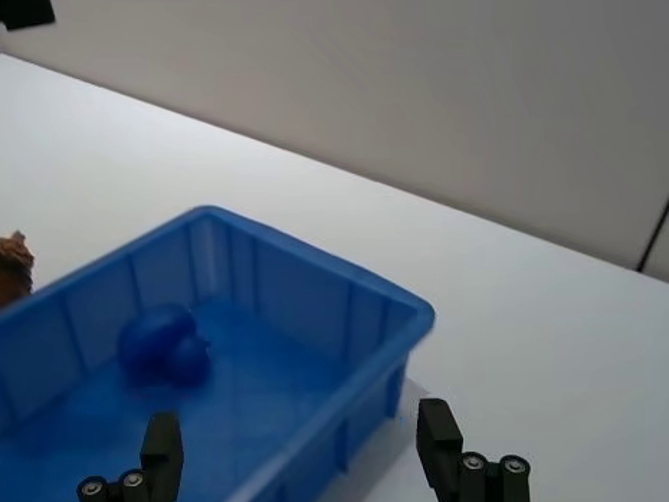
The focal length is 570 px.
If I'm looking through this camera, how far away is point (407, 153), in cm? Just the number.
54.8
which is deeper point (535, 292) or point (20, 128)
point (20, 128)
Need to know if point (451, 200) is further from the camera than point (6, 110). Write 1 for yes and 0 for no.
0
